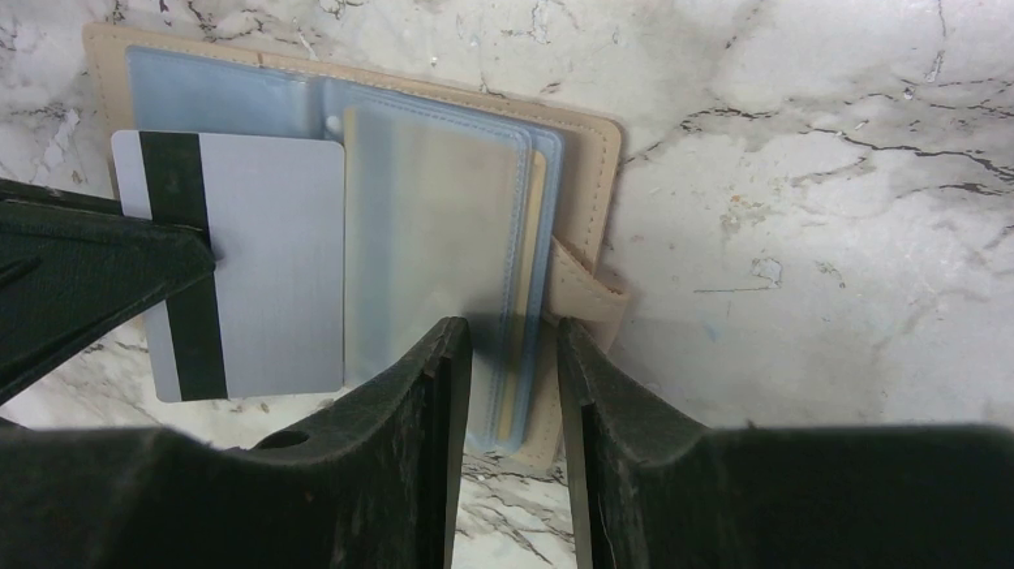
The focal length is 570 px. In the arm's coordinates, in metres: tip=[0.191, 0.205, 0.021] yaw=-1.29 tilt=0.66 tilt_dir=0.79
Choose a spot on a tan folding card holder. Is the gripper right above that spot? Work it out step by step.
Tan folding card holder: pixel (580, 298)
Going straight down, the gripper lands at: (516, 327)
Offset right in the picture ≈ 0.016 m
Offset up in the picture ≈ 0.010 m
Picture right, in the arm's axes = (cos(yaw), sin(yaw)) = (cos(-1.29), sin(-1.29)) = (0.277, -0.961)
Picture up, in the arm's axes = (-sin(yaw), cos(yaw)) = (0.961, 0.277)
Move = offset right × picture right + offset up × picture up = 0.016 × (0.277, -0.961) + 0.010 × (0.961, 0.277) = (0.014, -0.013) m
Goal = tip + move = (0.191, 0.205) + (0.014, -0.013) = (0.205, 0.192) m
Length of the move = √(0.014² + (-0.013)²) = 0.019 m
Lined up (within 0.02 m)? 0.019 < 0.02, so yes
